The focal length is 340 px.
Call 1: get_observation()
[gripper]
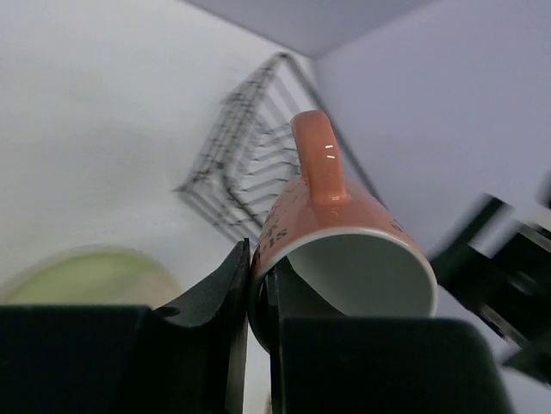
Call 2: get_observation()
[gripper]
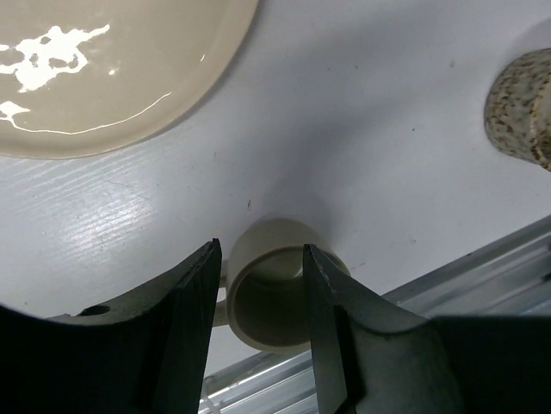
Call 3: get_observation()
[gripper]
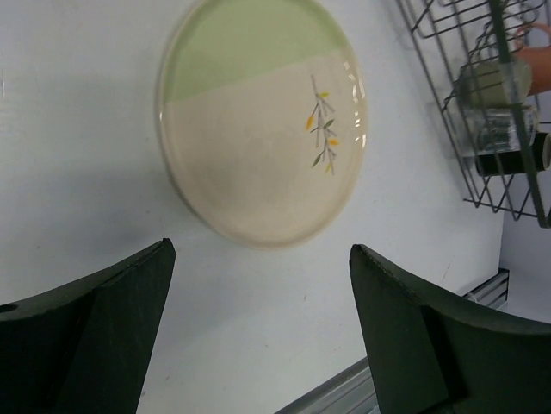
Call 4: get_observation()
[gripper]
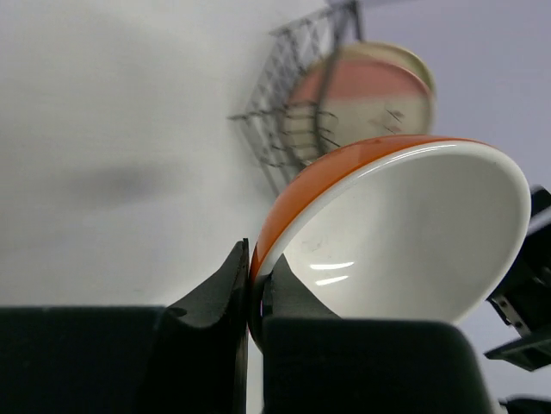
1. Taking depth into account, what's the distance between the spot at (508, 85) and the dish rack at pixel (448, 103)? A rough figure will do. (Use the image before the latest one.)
Just about 5 inches.
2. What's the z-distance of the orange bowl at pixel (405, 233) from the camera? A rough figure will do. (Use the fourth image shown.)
It's about 7 inches away.
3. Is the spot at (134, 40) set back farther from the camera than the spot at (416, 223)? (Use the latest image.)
Yes.
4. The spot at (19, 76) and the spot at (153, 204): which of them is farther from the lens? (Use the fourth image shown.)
That's the spot at (153, 204).
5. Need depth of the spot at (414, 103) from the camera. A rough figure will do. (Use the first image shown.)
27 inches or so.
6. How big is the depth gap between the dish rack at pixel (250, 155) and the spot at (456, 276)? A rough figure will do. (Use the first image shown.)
by 9 inches
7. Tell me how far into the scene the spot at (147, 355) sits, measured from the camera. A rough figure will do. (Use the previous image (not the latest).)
Somewhere near 5 inches.
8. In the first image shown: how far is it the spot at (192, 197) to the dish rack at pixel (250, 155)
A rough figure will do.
It's about 6 inches.
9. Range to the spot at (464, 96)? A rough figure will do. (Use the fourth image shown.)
It's about 28 inches away.
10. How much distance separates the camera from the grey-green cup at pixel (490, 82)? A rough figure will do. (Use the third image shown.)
Estimated at 17 inches.
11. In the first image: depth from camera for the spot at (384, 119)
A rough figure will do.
Its depth is about 29 inches.
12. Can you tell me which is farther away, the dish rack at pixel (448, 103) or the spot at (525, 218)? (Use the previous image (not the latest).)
The spot at (525, 218).
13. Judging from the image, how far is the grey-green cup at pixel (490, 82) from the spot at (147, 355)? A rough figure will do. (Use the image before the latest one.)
Around 20 inches, point to point.
